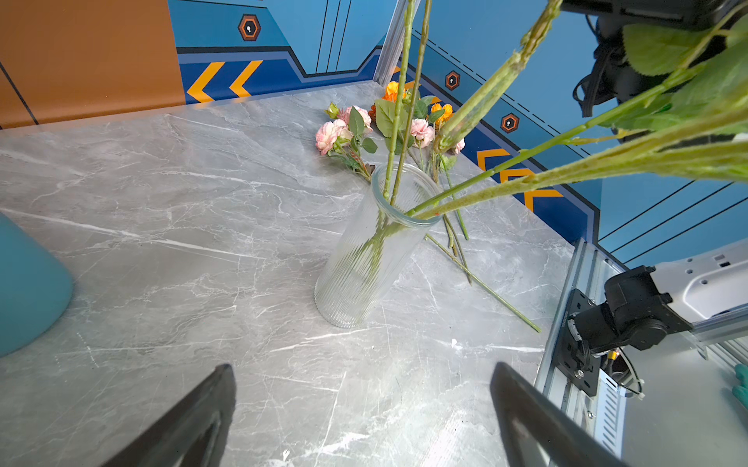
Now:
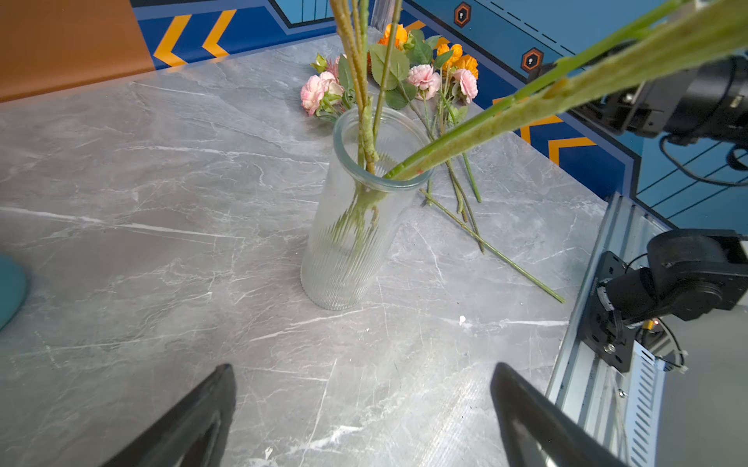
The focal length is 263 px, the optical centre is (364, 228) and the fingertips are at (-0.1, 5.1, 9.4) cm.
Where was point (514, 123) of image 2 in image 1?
[505, 192]
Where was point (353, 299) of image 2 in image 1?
[360, 319]
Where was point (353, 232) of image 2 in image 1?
[369, 259]
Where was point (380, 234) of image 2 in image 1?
[396, 262]
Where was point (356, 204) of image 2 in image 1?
[376, 236]
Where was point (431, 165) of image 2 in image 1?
[446, 210]
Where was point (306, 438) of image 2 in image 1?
[319, 442]
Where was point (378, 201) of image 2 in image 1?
[394, 234]
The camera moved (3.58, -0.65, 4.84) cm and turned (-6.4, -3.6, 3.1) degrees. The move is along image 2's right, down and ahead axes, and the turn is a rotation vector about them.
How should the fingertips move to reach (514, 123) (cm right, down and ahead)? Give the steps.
In image 1: (505, 192)
Lens distortion: small, but non-square pixels can throw off triangulation
Estimated depth ≈ 8.7 cm
Right of the camera ≈ 5.0 cm
Down from the camera ≈ -3.3 cm
From the fingertips = (right, down, depth) - fingertips = (5.0, -3.3, 8.7) - (-0.1, 5.1, 9.4) = (5.1, -8.4, -0.7) cm
Would closing now pinch that exact spot? no
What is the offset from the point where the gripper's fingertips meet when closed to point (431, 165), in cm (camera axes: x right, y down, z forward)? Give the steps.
In image 1: (446, 210)
Lens distortion: small
With the camera's turn undone = (446, 210) rotated by (6.4, 3.6, -3.1) degrees = (464, 174)
Disparity in x = 464 - 431 = 33 px
Pixels from centre = 464 - 364 = 100 px
Depth = (focal length · move right - pixels from centre · move ahead) / disparity = (263 · 3.58 - 100 · 4.84) / 33 = (941.54 - 484) / 33 = 457.54 / 33 = 13.9 cm
Right of the camera ≈ 3.5 cm
Down from the camera ≈ -3.1 cm
From the fingertips = (right, down, depth) - fingertips = (3.5, -3.1, 13.9) - (-0.1, 5.1, 9.4) = (3.6, -8.2, 4.5) cm
Would closing now pinch that exact spot? no
